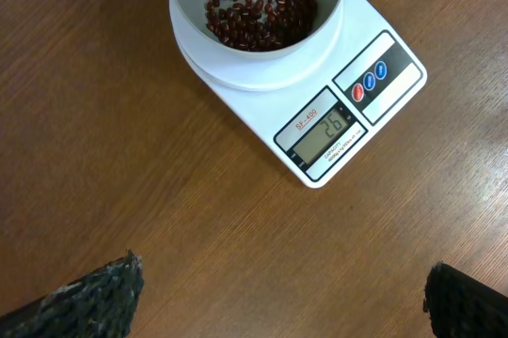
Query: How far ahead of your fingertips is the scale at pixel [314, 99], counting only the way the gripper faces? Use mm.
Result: Estimated 197 mm.
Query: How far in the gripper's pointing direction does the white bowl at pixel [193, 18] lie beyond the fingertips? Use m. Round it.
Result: 0.17 m ahead.
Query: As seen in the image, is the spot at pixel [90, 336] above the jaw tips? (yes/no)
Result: No.
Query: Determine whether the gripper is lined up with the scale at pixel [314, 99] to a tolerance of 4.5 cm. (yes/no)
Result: yes
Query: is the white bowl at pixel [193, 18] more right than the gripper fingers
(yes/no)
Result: no
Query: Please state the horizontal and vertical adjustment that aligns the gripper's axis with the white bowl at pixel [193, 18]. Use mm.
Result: It's 68 mm left and 74 mm up.
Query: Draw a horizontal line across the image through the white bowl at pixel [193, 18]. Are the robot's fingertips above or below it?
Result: In the image, the robot's fingertips are below the white bowl at pixel [193, 18].
